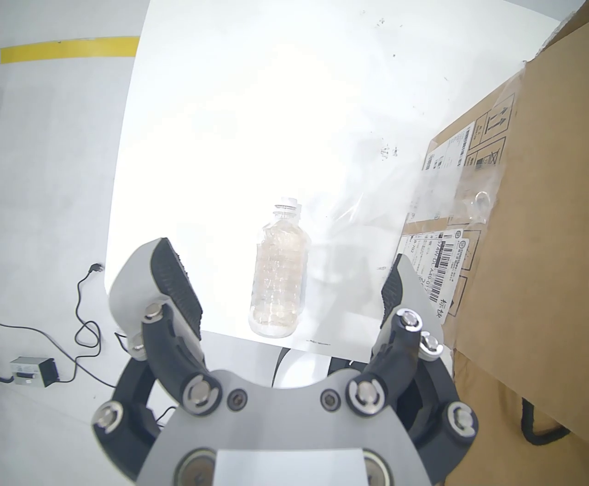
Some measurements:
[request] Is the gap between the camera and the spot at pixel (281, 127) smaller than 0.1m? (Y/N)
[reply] N
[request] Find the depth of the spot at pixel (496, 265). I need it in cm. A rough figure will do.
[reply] 15cm
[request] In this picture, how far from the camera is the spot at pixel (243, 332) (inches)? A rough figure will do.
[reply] 14in
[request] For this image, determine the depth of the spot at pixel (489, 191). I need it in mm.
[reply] 167mm
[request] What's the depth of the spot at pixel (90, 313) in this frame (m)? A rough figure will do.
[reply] 1.00m
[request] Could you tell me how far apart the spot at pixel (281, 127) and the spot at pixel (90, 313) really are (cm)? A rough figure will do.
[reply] 125cm
